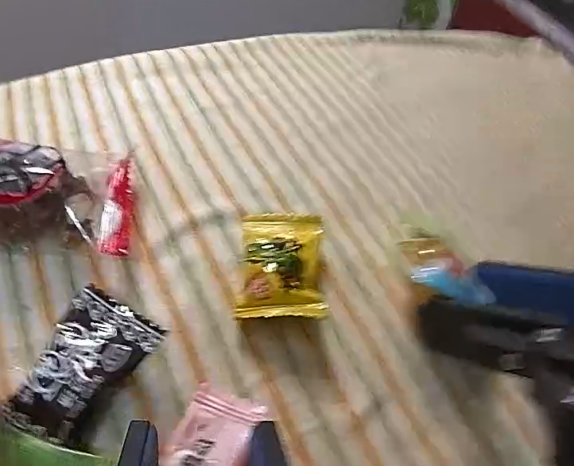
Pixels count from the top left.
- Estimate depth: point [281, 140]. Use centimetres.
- 21.5cm from the camera.
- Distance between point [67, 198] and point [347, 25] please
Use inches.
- approx 33.5in
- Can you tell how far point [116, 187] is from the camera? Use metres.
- 0.161m.
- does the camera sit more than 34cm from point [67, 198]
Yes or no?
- no
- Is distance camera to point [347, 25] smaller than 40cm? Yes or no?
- no
